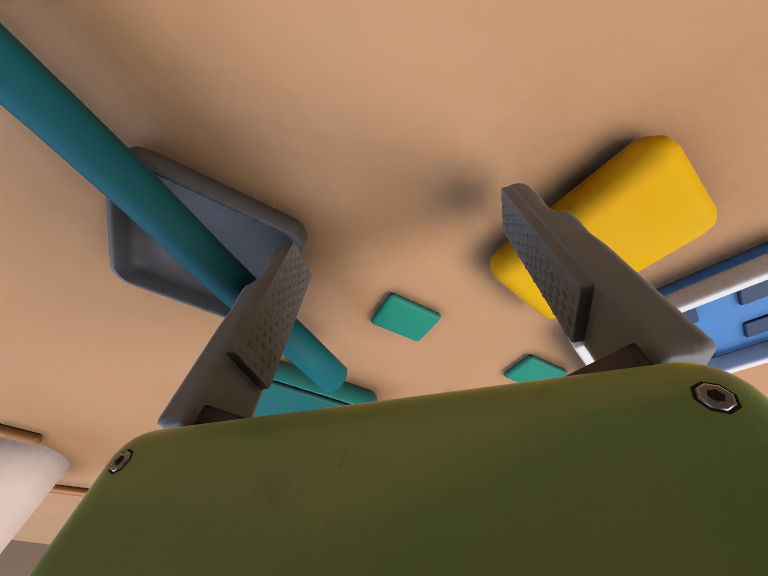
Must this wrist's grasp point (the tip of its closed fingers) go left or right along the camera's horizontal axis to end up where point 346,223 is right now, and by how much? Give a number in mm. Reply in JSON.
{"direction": "left", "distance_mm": 26}

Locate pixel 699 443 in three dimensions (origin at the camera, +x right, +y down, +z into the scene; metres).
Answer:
(0.036, 0.018, 0.033)

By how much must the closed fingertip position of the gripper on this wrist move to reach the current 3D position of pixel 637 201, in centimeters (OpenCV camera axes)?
(10.2, -1.1, -1.9)

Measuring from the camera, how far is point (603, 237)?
136mm

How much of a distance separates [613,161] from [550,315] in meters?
0.082

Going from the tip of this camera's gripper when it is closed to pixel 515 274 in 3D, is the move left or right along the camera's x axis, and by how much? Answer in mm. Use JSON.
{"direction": "right", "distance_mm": 62}

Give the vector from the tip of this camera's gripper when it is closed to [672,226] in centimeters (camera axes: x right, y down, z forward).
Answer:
(12.4, -0.2, -1.2)

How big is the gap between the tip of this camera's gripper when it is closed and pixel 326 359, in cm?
8.2

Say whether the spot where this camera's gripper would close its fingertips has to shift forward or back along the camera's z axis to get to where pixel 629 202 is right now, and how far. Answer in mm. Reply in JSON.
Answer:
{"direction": "back", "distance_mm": 18}

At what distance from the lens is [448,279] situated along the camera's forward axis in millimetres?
181

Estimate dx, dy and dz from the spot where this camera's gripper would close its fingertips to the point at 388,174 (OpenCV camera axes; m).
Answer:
(-0.004, -0.030, -0.001)

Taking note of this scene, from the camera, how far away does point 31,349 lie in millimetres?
239

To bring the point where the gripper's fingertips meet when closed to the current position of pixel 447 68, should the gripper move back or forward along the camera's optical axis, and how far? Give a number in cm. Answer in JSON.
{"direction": "back", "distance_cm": 2.7}

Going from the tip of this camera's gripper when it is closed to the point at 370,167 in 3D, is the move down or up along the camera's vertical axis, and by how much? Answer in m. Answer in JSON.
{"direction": "up", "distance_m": 0.032}

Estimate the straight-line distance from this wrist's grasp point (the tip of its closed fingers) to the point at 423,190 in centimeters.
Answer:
2.7

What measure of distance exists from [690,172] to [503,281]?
84mm

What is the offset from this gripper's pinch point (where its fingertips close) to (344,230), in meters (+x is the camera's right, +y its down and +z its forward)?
(-0.028, -0.006, 0.019)

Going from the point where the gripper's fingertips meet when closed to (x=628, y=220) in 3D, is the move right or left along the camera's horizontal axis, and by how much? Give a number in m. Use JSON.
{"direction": "right", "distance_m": 0.103}

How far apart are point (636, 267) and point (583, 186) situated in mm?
52

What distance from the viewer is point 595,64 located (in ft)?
0.375
